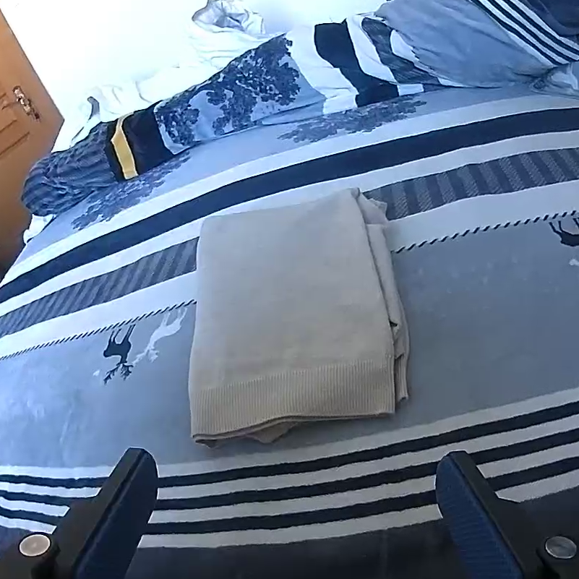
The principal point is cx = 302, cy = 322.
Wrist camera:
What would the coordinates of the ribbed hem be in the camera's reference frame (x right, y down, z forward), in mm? (40, 50, 394)
